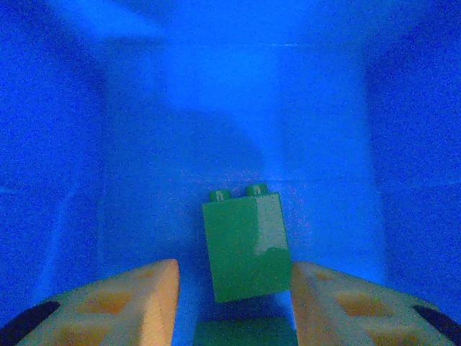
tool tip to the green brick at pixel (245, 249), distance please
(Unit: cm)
Right now, the green brick at pixel (245, 249) is 1.6 centimetres from the gripper tips.
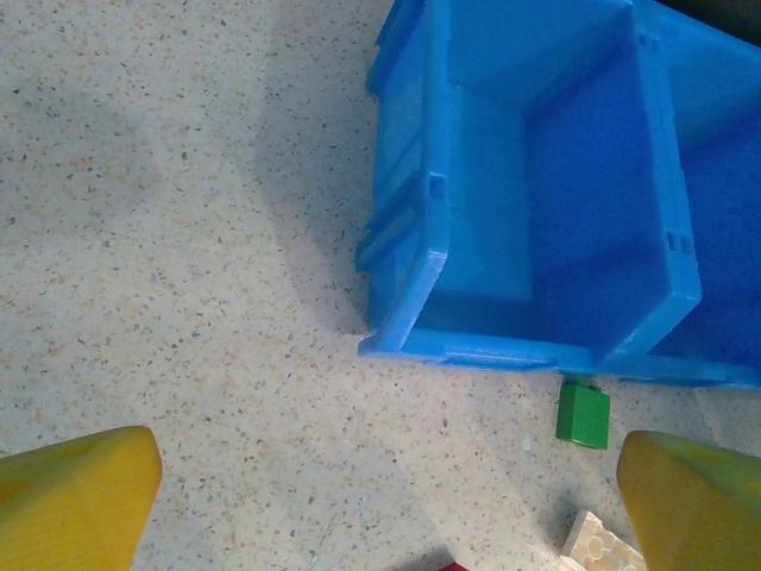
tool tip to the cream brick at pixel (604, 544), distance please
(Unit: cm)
Right now, the cream brick at pixel (604, 544) is 28.8 centimetres from the gripper tips.
